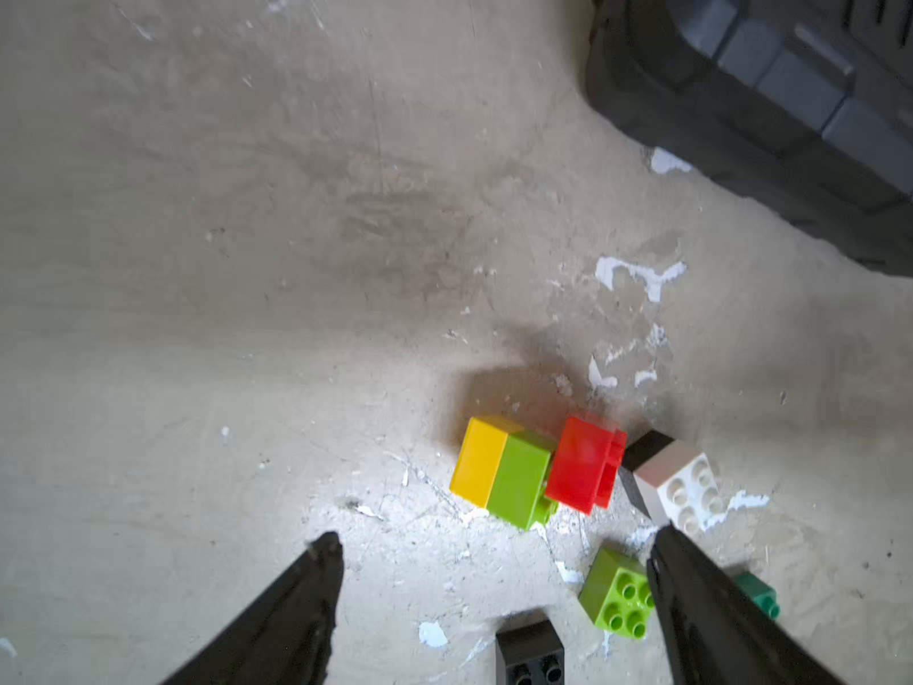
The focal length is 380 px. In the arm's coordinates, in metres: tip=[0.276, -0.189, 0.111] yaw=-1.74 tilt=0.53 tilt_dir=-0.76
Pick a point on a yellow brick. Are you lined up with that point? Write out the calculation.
Yellow brick: at (489, 429)
Where the gripper would land: (443, 436)
Offset right in the picture ≈ 0.016 m
Offset up in the picture ≈ 0.010 m
Picture right, in the arm's axes = (cos(yaw), sin(yaw)) = (cos(-1.74), sin(-1.74)) = (-0.168, -0.986)
Picture up, in the arm's axes = (-sin(yaw), cos(yaw)) = (0.986, -0.168)
Move = offset right × picture right + offset up × picture up = 0.016 × (-0.168, -0.986) + 0.010 × (0.986, -0.168) = (0.007, -0.017) m
New position = tip + move = (0.276, -0.189) + (0.007, -0.017) = (0.283, -0.206) m
Length of the move = √(0.007² + (-0.017)²) = 0.018 m
Lined up (within 0.02 m)? 0.018 < 0.02, so yes
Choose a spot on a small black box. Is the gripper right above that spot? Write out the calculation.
Small black box: at (528, 648)
Where the gripper would land: (443, 436)
Offset right in the picture ≈ 0.041 m
Offset up in the picture ≈ -0.104 m
Picture right, in the arm's axes = (cos(yaw), sin(yaw)) = (cos(-1.74), sin(-1.74)) = (-0.168, -0.986)
Picture up, in the arm's axes = (-sin(yaw), cos(yaw)) = (0.986, -0.168)
Move = offset right × picture right + offset up × picture up = 0.041 × (-0.168, -0.986) + (-0.104) × (0.986, -0.168) = (-0.109, -0.023) m
New position = tip + move = (0.276, -0.189) + (-0.109, -0.023) = (0.167, -0.212) m
Length of the move = √((-0.109)² + (-0.023)²) = 0.111 m
Lined up (within 0.02 m)? 0.111 ≥ 0.02, so no
